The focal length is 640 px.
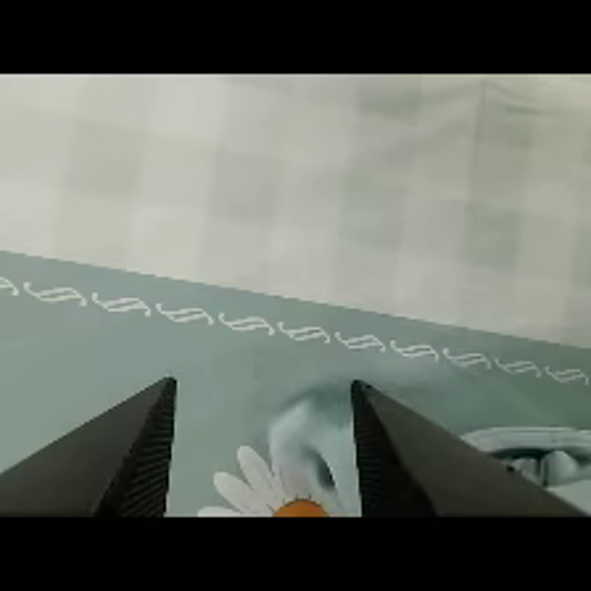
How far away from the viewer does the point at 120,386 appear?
1.152 ft

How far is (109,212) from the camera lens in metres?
0.356

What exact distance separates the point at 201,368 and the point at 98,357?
0.187 feet

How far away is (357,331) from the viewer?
38.1cm

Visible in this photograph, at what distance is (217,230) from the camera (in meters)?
0.367

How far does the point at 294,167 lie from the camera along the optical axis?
0.379 metres

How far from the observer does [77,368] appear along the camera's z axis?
0.348m

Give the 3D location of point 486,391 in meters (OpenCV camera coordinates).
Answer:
(0.132, 0.054, 0.397)

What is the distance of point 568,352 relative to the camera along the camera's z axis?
41.1 cm

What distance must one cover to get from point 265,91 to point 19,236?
0.540ft

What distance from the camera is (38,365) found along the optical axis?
34.4cm

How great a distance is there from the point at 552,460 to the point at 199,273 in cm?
25.2

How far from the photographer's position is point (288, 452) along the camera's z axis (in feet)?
1.207

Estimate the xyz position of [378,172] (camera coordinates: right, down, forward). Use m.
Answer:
(0.063, -0.082, 0.390)

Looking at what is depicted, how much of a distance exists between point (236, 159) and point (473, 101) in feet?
0.526

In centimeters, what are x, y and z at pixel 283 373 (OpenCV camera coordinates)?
(0.5, 3.9, 37.0)

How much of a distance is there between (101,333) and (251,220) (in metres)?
0.107
